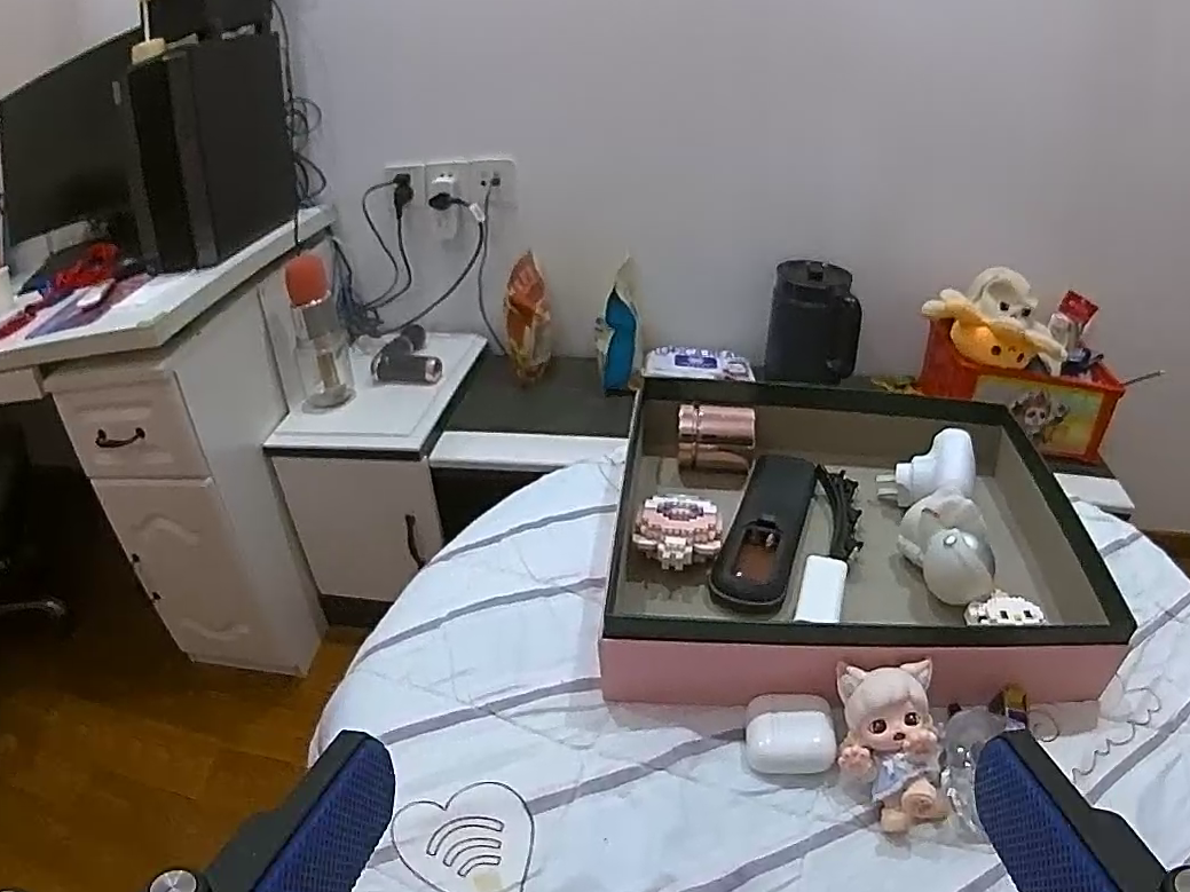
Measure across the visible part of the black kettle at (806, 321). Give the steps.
Real span ≈ 15.3 cm
Edges: (770, 317), (860, 328)
Span in pixels = √((860 − 770)² + (328 − 317)²) = 91 px
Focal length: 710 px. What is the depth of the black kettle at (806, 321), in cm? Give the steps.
Distance = focal length × real span ÷ span in pixels = 710 × 15.3 ÷ 91 = 119.4 cm
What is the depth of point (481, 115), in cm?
103.8
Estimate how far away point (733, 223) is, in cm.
115.3
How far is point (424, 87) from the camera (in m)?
1.000
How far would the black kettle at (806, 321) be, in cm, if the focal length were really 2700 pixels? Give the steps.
Distance = focal length × real span ÷ span in pixels = 2700 × 15.3 ÷ 91 = 454.0 cm
